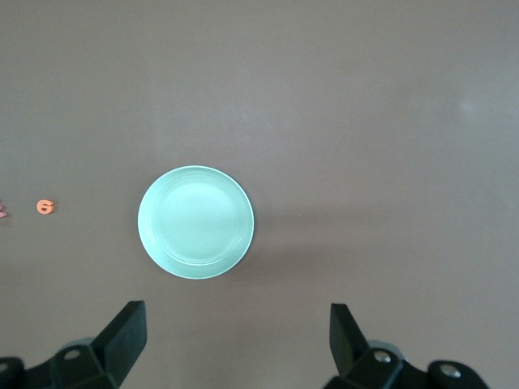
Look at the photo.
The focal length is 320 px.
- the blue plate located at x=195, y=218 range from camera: 0.561m
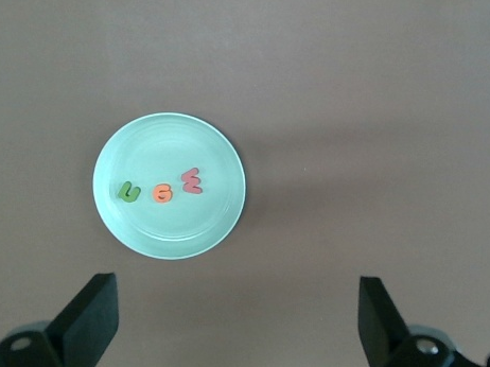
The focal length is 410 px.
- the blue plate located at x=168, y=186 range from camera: 0.559m
